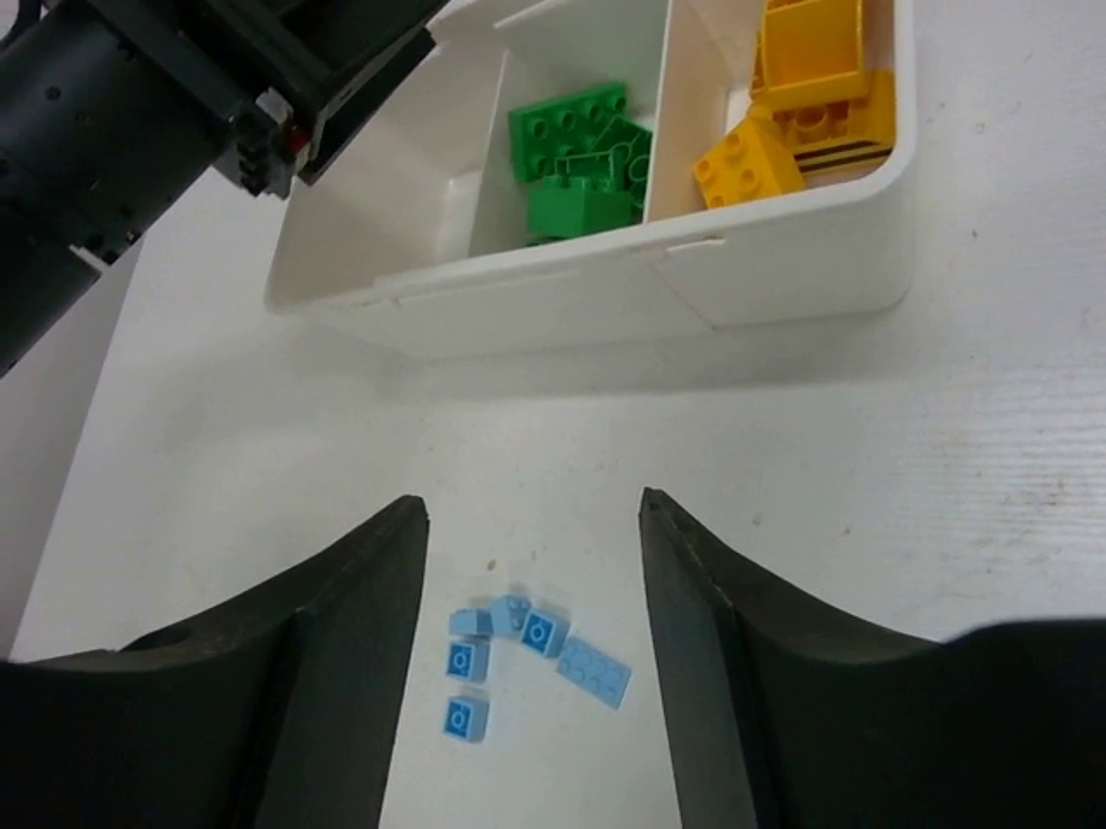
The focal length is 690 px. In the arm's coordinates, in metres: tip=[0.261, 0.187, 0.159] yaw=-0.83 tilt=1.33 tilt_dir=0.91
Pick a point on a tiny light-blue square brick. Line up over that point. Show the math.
Tiny light-blue square brick: pixel (508, 608)
Spot straight below the gripper: (755, 590)
Error right in the image ≈ -0.105 m
Error up in the image ≈ 0.001 m
Image right, in the arm's axes = (cos(yaw), sin(yaw)) = (cos(-0.83), sin(-0.83)) = (0.675, -0.738)
Image up, in the arm's axes = (-sin(yaw), cos(yaw)) = (0.738, 0.675)
Move = error right × image right + error up × image up = -0.105 × (0.675, -0.738) + 0.001 × (0.738, 0.675) = (-0.070, 0.078) m
Goal = tip + move = (0.261, 0.187) + (-0.070, 0.078) = (0.191, 0.265) m
Length of the move = √((-0.070)² + 0.078²) = 0.105 m
Lined up before moving (within 0.02 m)? 0.105 ≥ 0.02, so no
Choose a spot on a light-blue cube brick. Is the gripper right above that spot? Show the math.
Light-blue cube brick: pixel (467, 712)
Spot straight below the gripper: (755, 590)
Error right in the image ≈ -0.134 m
Error up in the image ≈ -0.041 m
Image right, in the arm's axes = (cos(yaw), sin(yaw)) = (cos(-0.83), sin(-0.83)) = (0.675, -0.738)
Image up, in the arm's axes = (-sin(yaw), cos(yaw)) = (0.738, 0.675)
Move = error right × image right + error up × image up = -0.134 × (0.675, -0.738) + (-0.041) × (0.738, 0.675) = (-0.121, 0.071) m
Goal = tip + move = (0.261, 0.187) + (-0.121, 0.071) = (0.140, 0.258) m
Length of the move = √((-0.121)² + 0.071²) = 0.140 m
Lined up (within 0.02 m)? 0.140 ≥ 0.02, so no
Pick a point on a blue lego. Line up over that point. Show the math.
Blue lego: pixel (584, 665)
Spot straight below the gripper: (755, 590)
Error right in the image ≈ -0.075 m
Error up in the image ≈ -0.023 m
Image right, in the arm's axes = (cos(yaw), sin(yaw)) = (cos(-0.83), sin(-0.83)) = (0.675, -0.738)
Image up, in the arm's axes = (-sin(yaw), cos(yaw)) = (0.738, 0.675)
Move = error right × image right + error up × image up = -0.075 × (0.675, -0.738) + (-0.023) × (0.738, 0.675) = (-0.068, 0.040) m
Goal = tip + move = (0.261, 0.187) + (-0.068, 0.040) = (0.193, 0.227) m
Length of the move = √((-0.068)² + 0.040²) = 0.079 m
Lined up before moving (within 0.02 m)? 0.079 ≥ 0.02, so no
